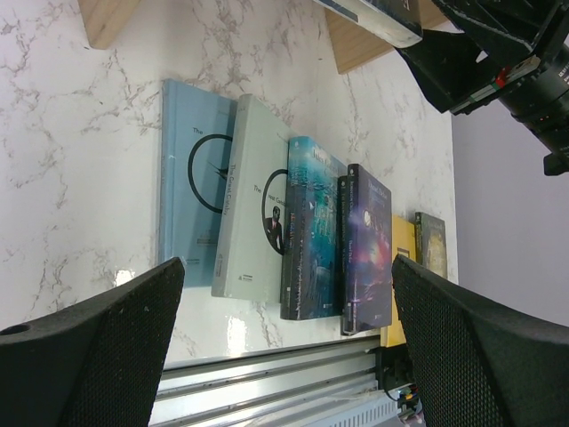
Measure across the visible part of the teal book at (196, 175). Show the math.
Actual size ≈ 21.3 cm
Opposite edges: (191, 286), (200, 89)
Apparent size = √((200 − 191)² + (286 − 89)²) = 197 px
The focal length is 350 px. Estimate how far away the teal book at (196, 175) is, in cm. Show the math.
Depth = focal length × actual size ÷ apparent size = 350 × 21.3 ÷ 197 = 37.8 cm
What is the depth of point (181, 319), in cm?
35.7
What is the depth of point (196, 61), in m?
0.397
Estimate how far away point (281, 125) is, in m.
0.425
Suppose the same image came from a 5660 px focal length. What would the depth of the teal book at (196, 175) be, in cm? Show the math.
Depth = focal length × actual size ÷ apparent size = 5660 × 21.3 ÷ 197 = 612.0 cm
